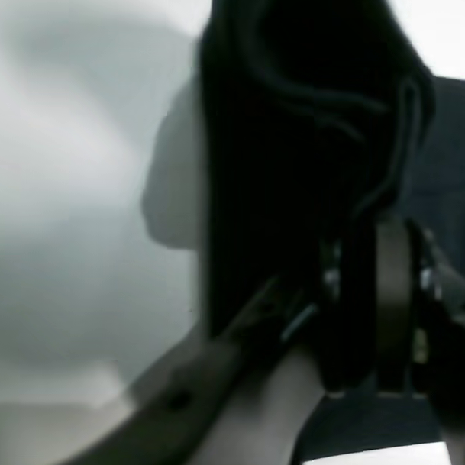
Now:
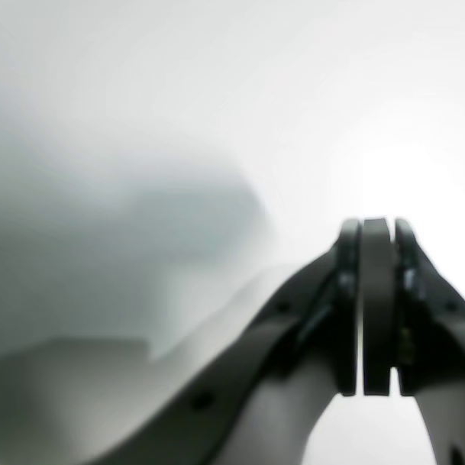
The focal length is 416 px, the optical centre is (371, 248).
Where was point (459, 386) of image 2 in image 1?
on the gripper
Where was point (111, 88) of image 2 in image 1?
[5, 155]
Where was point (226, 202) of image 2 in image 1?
[128, 253]
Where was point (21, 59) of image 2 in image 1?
out of view
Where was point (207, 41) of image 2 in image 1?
[100, 105]
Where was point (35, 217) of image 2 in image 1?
out of view
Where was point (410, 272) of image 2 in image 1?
on the gripper
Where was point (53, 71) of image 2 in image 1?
out of view
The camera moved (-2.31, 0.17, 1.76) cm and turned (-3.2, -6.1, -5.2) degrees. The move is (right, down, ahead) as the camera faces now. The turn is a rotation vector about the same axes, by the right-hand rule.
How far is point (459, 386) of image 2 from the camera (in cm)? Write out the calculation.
Match in image 1: it moves with the camera, so can't triangulate
Estimated depth ≈ 7.4 cm
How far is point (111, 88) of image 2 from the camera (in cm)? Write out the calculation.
Match in image 1: (5, 155)
Lens distortion: too large to triangulate
Estimated depth ≈ 14.6 cm
